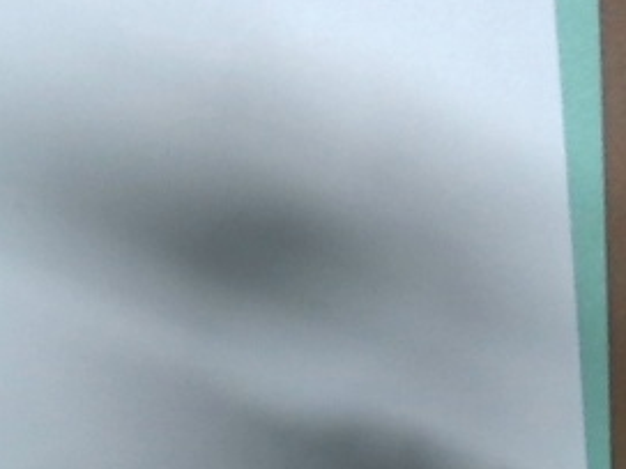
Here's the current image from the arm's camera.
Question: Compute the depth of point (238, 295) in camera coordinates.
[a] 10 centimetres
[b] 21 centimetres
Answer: [b]

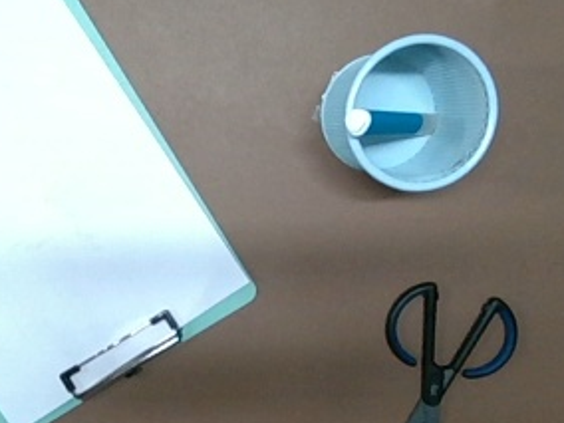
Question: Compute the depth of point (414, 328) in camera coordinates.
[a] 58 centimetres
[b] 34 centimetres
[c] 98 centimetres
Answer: [a]

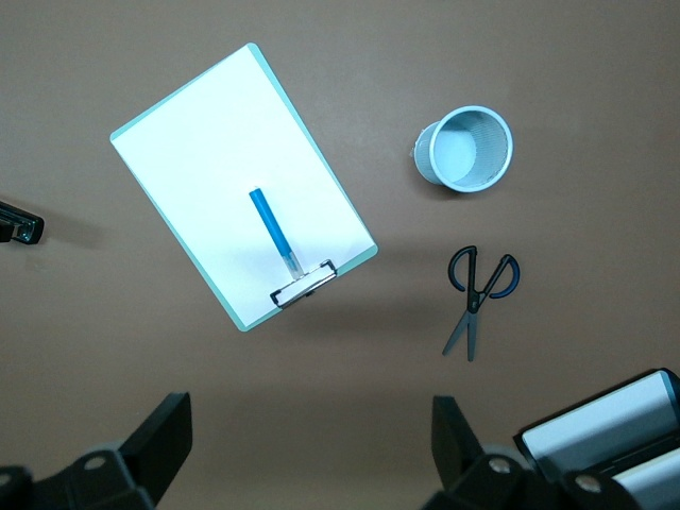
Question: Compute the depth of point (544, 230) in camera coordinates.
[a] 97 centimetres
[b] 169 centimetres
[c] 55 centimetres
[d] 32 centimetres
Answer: [c]

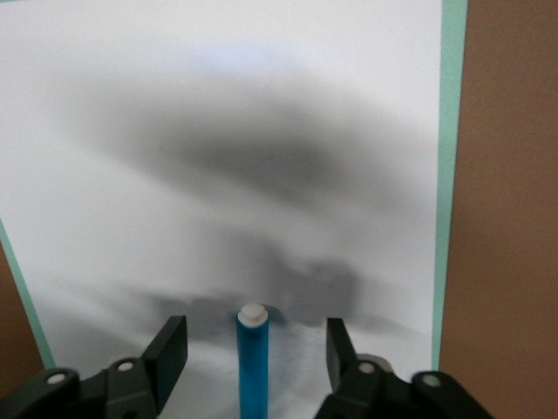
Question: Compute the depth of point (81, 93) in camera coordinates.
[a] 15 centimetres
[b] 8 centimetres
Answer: [a]

